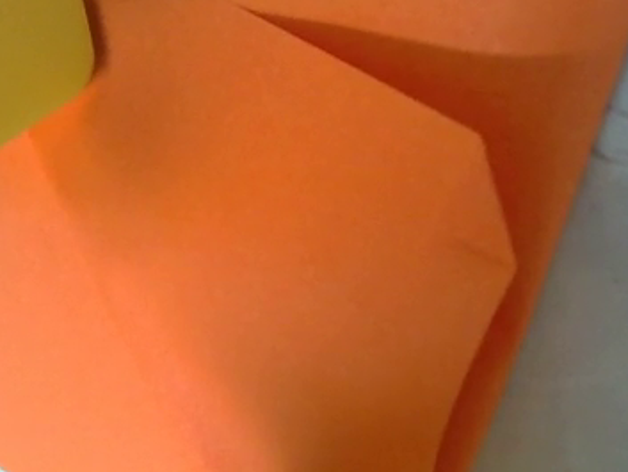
Find the distance between point column 618, row 148 and the camera. Use mm.
=> 56 millimeters.
Distance between point column 93, row 250 and point column 618, row 148 please
Use mm.
=> 64 millimeters.
What is the distance between the camera and point column 468, row 328 (mm)?
=> 66 millimeters.
